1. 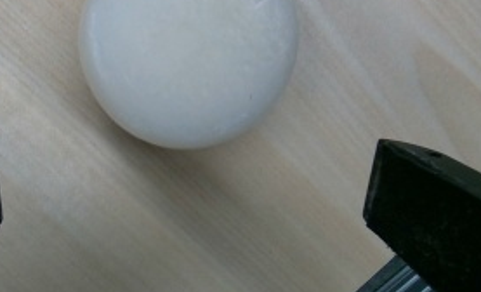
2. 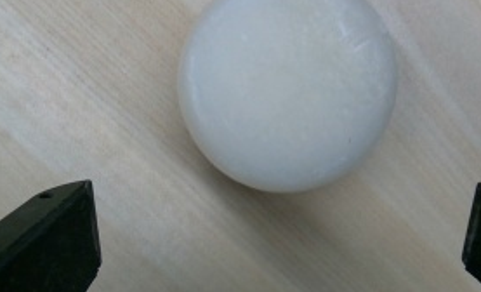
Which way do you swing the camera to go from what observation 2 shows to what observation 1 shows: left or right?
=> Right
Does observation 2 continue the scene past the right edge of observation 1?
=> No
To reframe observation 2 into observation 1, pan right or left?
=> Right
